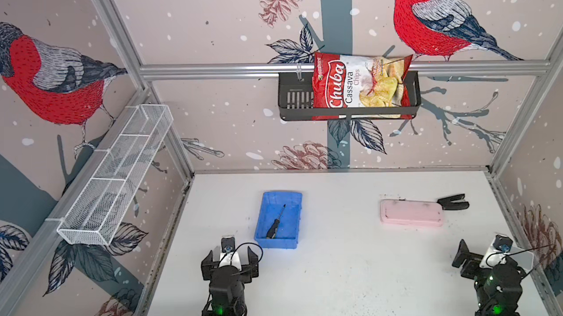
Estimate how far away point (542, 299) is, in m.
0.92
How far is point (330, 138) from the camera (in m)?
1.17
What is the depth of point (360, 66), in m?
0.87
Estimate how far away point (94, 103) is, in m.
0.80
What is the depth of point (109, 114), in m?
0.86
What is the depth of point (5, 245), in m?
0.57
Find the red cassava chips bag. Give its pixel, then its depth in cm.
(342, 80), 88.6 cm
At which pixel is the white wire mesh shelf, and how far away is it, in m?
(118, 167), 0.814 m
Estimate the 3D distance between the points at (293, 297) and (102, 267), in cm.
49.7
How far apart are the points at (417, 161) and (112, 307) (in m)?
1.09
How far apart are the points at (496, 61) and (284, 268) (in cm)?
87.8
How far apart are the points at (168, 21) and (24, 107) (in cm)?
41.4
